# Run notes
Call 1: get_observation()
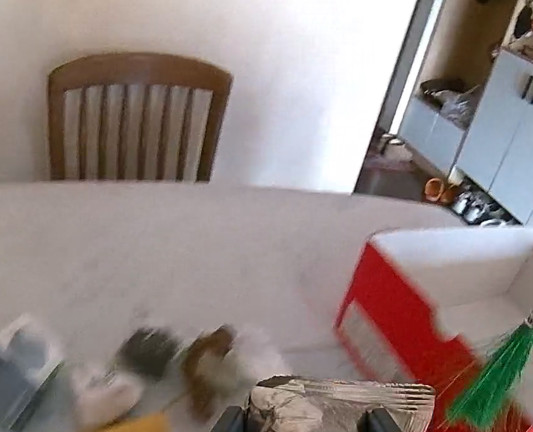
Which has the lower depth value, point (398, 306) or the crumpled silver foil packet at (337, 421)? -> The crumpled silver foil packet at (337, 421).
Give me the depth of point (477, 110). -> 254.9 cm.
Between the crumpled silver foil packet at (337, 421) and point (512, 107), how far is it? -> 262.7 cm.
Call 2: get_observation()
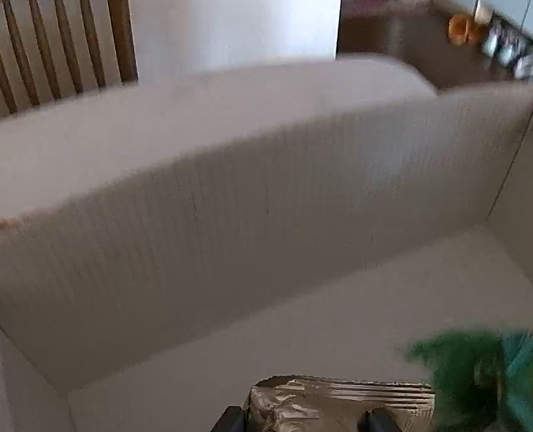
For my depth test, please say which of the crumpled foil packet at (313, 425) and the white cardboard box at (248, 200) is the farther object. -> The white cardboard box.
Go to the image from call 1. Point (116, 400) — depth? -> 30.7 cm.
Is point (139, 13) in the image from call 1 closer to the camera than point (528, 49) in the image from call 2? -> Yep.
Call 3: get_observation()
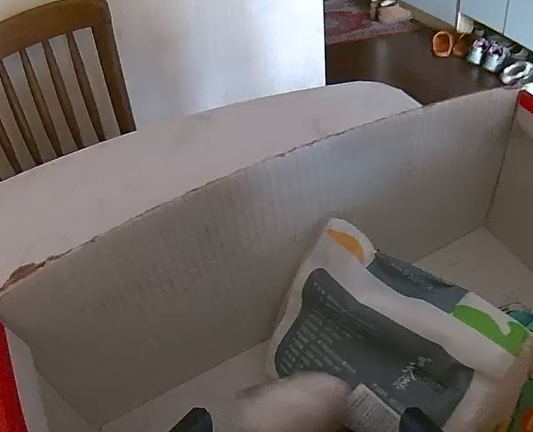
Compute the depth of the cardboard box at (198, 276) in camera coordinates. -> 20.2 cm.
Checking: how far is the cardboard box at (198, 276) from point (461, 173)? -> 15.5 cm.
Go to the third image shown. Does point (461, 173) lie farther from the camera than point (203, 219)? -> Yep.
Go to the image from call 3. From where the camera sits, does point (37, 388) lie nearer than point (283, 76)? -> Yep.
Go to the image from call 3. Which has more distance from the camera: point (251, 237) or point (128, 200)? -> Point (128, 200).
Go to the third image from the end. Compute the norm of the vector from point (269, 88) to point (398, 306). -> 105.5 cm.
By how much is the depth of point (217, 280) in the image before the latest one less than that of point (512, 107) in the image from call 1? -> 209.2 cm.
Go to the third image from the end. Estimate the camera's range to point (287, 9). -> 119.8 cm.
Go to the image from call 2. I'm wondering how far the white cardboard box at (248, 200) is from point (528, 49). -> 227.6 cm.
